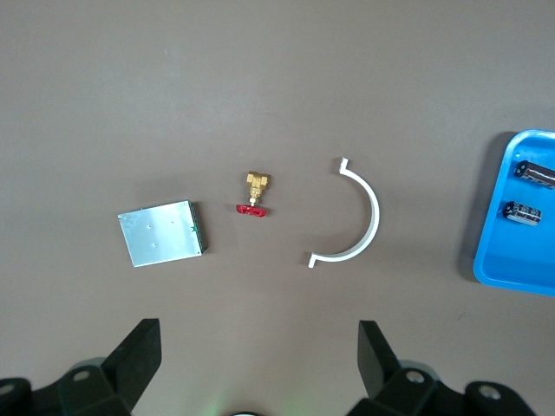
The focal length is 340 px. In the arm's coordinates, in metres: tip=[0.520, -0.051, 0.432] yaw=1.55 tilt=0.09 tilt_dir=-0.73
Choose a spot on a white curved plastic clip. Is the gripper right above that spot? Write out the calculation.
White curved plastic clip: at (357, 249)
Spot straight below the gripper: (289, 207)
Offset right in the image ≈ 0.116 m
Offset up in the image ≈ -0.070 m
Image right, in the arm's axes = (cos(yaw), sin(yaw)) = (cos(1.55), sin(1.55)) = (0.021, 1.000)
Image up, in the arm's axes = (-sin(yaw), cos(yaw)) = (-1.000, 0.021)
Move = offset right × image right + offset up × image up = 0.116 × (0.021, 1.000) + (-0.070) × (-1.000, 0.021) = (0.072, 0.115) m
Goal = tip + move = (0.520, -0.051) + (0.072, 0.115) = (0.592, 0.064) m
Length of the move = √(0.072² + 0.115²) = 0.136 m
Lined up (within 0.02 m)? 0.136 ≥ 0.02, so no
